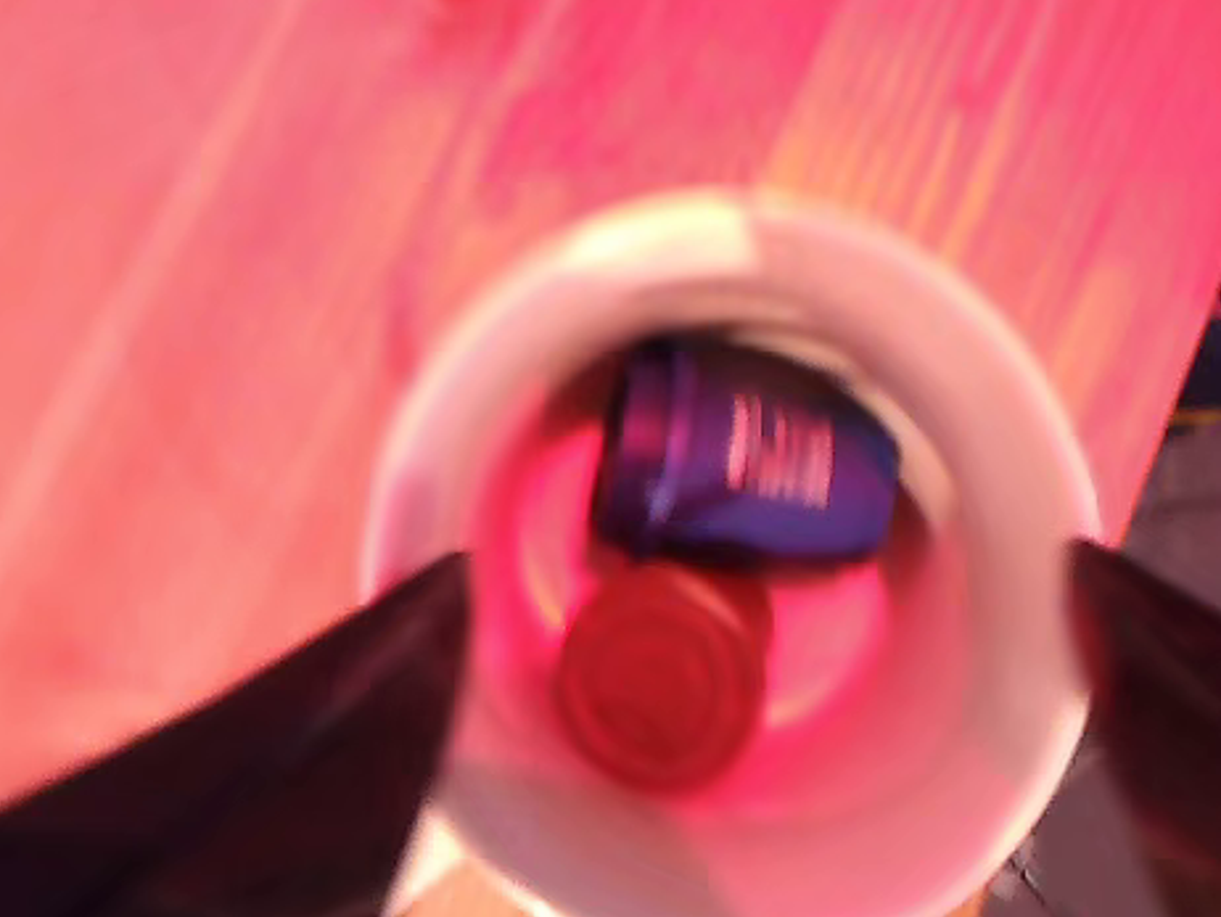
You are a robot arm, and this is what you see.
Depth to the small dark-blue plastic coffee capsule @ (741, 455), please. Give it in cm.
17.1 centimeters
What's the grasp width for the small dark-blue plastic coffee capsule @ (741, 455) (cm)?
4.3 centimeters
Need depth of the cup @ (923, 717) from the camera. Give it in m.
0.160 meters
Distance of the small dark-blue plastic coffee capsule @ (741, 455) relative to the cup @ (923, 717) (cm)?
4.3 centimeters
